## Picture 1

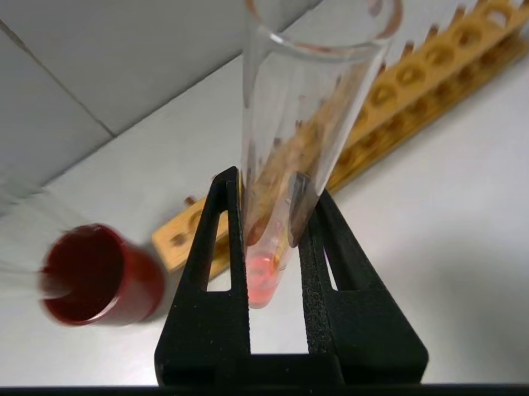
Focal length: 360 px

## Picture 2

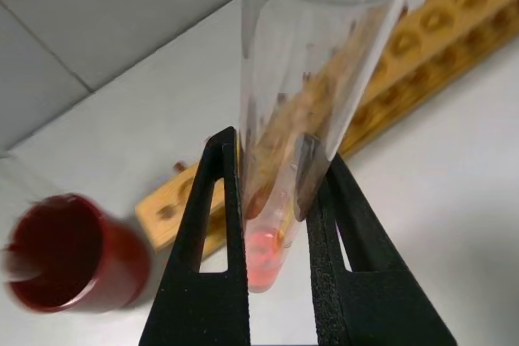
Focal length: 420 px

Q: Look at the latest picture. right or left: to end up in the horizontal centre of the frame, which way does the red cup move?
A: right
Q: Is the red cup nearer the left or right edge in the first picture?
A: left
